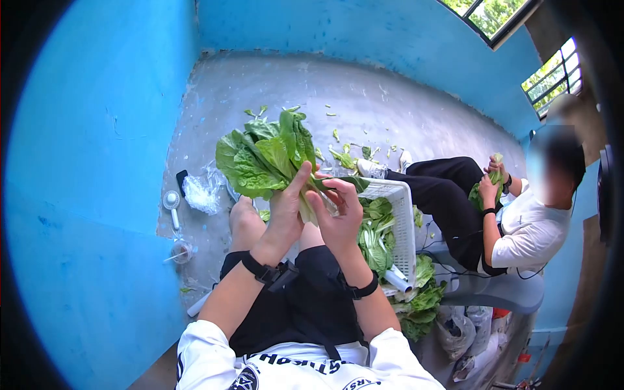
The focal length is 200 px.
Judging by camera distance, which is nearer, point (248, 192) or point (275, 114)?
point (248, 192)

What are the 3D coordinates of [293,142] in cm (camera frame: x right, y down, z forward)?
(-2.6, -8.8, 31.6)

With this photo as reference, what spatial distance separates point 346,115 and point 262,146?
1.175 meters

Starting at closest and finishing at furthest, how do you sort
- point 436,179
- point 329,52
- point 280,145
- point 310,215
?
1. point 280,145
2. point 310,215
3. point 436,179
4. point 329,52

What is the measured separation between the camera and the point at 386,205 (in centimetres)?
105.1

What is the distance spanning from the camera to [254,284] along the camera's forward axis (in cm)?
31.0

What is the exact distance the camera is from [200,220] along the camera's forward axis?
3.068ft

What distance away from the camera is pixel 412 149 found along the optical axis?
137.8 cm

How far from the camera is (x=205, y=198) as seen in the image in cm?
90.8

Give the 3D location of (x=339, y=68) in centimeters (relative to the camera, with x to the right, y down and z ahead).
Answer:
(25.7, -110.0, 145.9)

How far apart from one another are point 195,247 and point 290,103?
3.486 feet

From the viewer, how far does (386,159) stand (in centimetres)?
129.3

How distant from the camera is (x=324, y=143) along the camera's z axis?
3.993 ft

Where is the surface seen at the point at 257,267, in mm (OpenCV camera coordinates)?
(-87, 121, 315)

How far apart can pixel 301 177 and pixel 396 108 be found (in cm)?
156.7

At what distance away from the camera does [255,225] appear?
1.598ft

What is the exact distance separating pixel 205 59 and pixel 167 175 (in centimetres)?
97.7

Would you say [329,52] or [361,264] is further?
[329,52]

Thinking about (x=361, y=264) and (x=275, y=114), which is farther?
(x=275, y=114)

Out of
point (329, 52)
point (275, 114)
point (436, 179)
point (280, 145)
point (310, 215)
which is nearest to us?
point (280, 145)

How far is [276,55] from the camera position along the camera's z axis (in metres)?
1.291

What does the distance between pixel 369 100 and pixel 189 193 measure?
1425 mm

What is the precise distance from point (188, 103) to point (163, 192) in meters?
0.619
